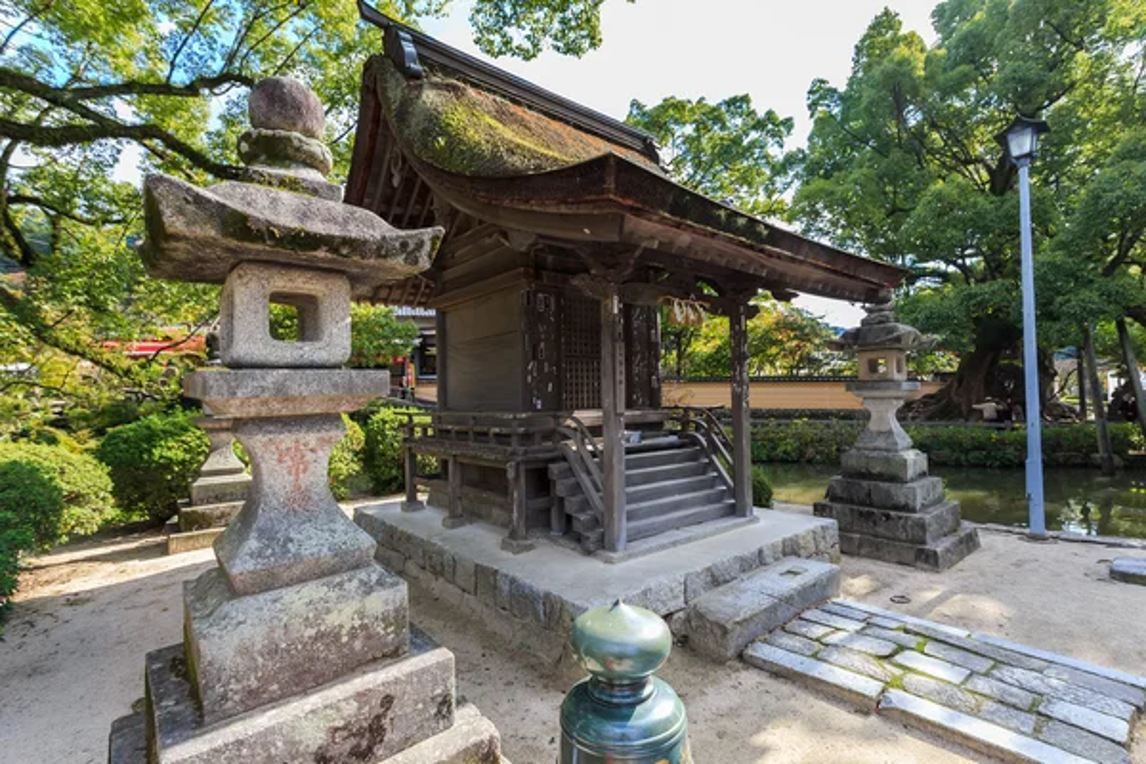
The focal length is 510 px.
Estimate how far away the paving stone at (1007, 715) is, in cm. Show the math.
Opposite edges: (980, 708), (1035, 726)
Actual span ≈ 35.4 cm
Span in pixels = √((1035 − 980)² + (726 − 708)²) = 58 px
Depth = focal length × actual span / span in pixels = 510 × 35.4 / 58 = 311.3 cm
